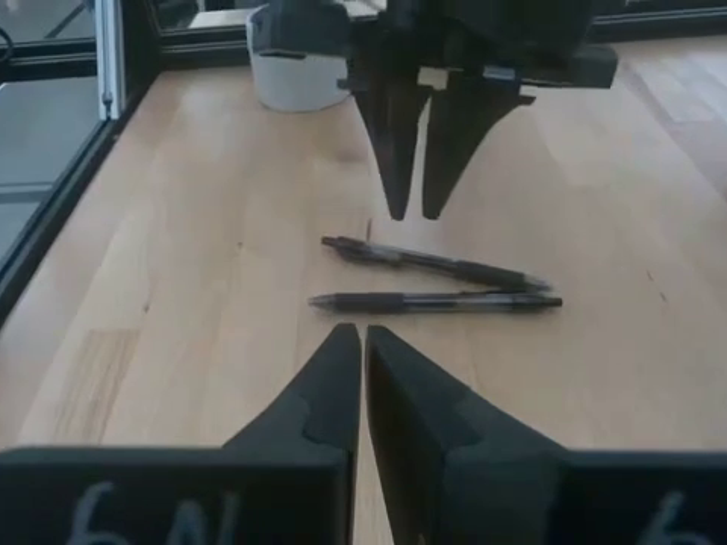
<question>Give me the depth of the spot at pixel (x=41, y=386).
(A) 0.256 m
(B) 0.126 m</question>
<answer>A</answer>
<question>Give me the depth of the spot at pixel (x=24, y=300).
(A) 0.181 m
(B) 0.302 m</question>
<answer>B</answer>
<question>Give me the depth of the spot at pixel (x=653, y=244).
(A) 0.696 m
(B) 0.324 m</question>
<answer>B</answer>
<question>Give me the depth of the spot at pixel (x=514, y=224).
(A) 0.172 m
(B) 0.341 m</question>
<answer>B</answer>
